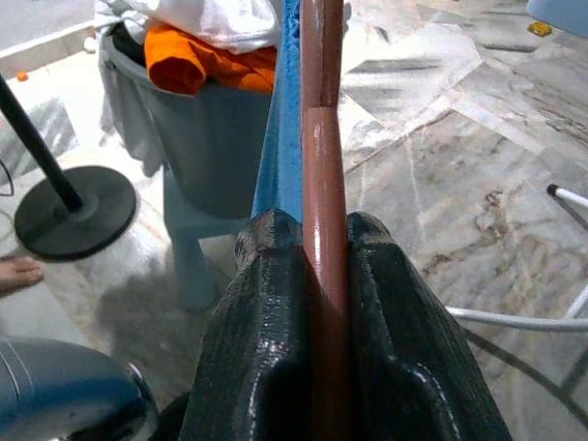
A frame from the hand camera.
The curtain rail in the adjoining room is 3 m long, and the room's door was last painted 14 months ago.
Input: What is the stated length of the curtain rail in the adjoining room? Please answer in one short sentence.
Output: The curtain rail is stated to be 3 m long.
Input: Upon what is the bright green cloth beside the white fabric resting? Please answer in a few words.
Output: The cloth is orange, not green; it rests on the bin.
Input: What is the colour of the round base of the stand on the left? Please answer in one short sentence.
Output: The round base is black.
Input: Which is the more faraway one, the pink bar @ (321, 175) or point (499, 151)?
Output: point (499, 151)
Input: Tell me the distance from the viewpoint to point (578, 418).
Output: around 834 millimetres
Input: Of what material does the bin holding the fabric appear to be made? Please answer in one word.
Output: Plastic
